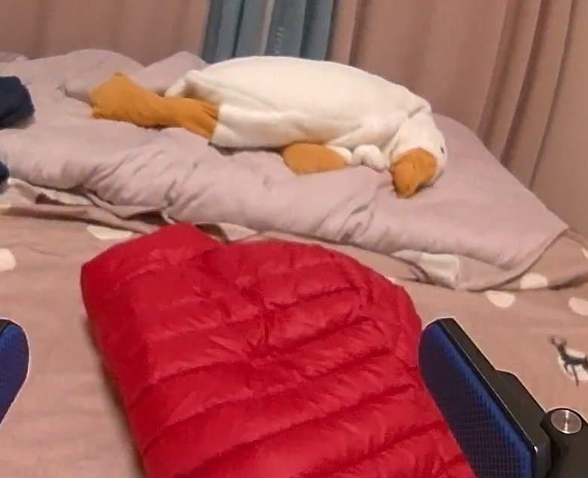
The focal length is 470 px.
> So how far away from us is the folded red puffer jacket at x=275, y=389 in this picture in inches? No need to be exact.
around 11 inches
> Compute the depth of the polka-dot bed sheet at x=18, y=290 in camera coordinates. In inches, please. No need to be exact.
around 18 inches
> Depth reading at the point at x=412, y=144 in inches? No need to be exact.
around 35 inches
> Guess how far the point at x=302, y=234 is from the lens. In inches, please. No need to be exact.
around 26 inches
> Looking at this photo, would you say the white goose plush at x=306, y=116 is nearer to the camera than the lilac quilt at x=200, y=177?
no
